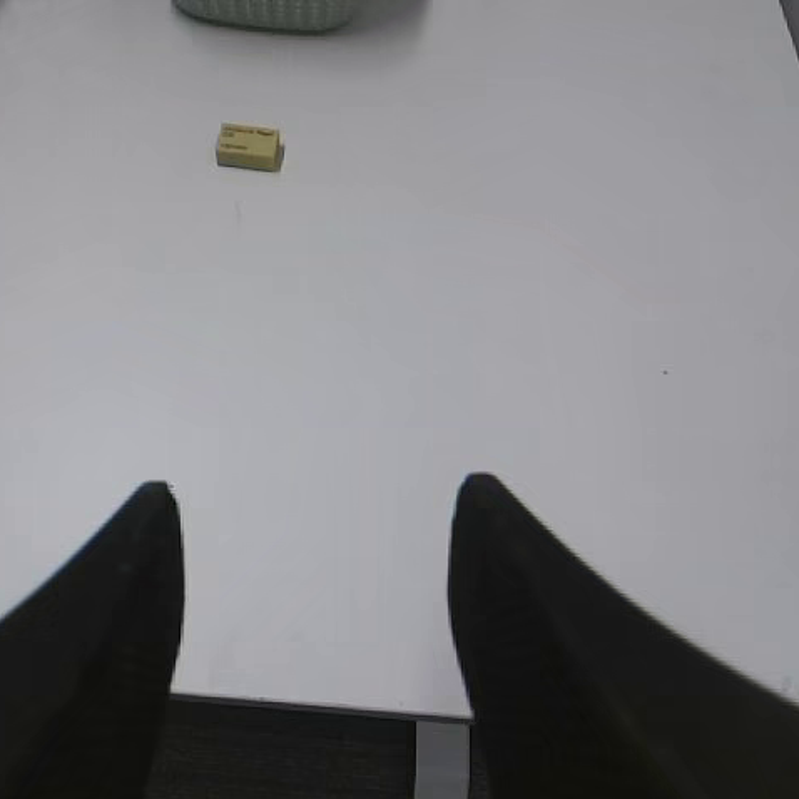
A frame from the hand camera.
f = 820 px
[INFO] the eraser seen at column 246, row 146 real-world length (centimetres): 3.4
[INFO] the eraser seen at column 246, row 146 physical width (centimetres): 2.3
[INFO] depth reading for the eraser seen at column 246, row 146 (centimetres): 43.5
